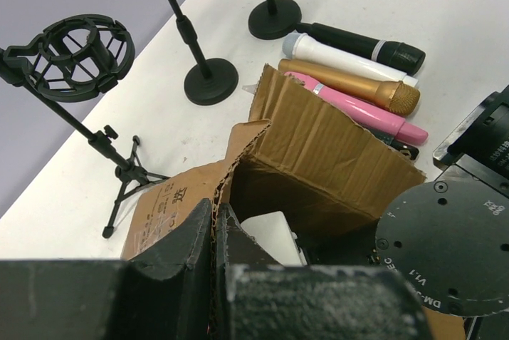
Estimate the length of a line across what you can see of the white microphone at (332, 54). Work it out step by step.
True size: about 20.9 cm
Opposite edges: (283, 42), (405, 72)
Apparent size = sqrt((405 - 283)^2 + (72 - 42)^2) = 126 px
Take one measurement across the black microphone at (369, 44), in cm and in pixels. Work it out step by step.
True size: about 20.8 cm
Opposite edges: (310, 23), (421, 64)
Apparent size = sqrt((421 - 310)^2 + (64 - 23)^2) = 118 px
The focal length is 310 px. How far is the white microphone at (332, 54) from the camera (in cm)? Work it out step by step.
Distance = focal length * true size / apparent size = 310 * 20.9 / 126 = 51.4 cm
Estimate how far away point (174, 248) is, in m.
0.09
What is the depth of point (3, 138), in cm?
56.3
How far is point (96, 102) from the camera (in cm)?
68.4
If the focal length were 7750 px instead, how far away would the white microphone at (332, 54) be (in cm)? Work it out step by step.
Distance = focal length * true size / apparent size = 7750 * 20.9 / 126 = 1285.5 cm
